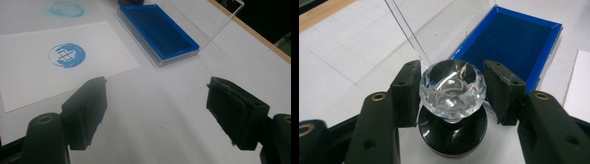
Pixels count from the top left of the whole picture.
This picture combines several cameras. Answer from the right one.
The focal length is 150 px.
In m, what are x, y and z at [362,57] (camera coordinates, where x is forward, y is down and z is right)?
(0.187, -0.031, -0.104)

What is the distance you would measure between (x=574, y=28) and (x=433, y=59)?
0.601ft

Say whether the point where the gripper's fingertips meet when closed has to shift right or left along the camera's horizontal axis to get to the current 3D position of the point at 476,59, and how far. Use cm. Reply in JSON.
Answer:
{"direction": "right", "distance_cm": 2.8}

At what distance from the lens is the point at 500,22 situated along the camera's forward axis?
0.595ft

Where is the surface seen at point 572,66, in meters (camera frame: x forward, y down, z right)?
(0.158, -0.017, 0.137)

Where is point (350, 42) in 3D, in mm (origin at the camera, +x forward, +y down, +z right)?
(205, -56, -131)

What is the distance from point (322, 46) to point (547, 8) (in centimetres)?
32.4

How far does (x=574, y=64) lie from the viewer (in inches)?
6.29

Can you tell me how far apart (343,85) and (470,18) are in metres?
0.185

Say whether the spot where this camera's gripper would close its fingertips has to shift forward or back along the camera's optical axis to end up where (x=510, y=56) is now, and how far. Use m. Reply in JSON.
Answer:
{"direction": "forward", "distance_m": 0.044}

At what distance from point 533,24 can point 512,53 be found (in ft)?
0.192

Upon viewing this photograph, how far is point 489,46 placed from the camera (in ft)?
0.530

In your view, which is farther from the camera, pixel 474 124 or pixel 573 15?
pixel 573 15

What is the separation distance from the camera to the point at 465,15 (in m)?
0.219

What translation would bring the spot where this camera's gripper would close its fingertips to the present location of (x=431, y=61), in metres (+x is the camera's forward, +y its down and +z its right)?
(0.068, -0.020, -0.021)

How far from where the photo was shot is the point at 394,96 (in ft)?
0.251

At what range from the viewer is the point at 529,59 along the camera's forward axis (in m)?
0.149

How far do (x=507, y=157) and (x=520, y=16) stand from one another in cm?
16.3

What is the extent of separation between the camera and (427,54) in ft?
0.598

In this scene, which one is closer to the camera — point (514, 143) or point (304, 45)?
point (514, 143)

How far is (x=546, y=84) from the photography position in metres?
0.149

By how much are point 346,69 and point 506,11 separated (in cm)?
21.3

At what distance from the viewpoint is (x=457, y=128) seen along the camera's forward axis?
10.2 cm

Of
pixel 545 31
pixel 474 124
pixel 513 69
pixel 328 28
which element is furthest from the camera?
pixel 328 28

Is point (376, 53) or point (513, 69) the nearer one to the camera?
point (513, 69)

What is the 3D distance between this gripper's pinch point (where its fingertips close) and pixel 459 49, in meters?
0.061

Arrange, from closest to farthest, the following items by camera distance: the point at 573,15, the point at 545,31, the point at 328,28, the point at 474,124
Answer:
the point at 474,124 → the point at 545,31 → the point at 573,15 → the point at 328,28
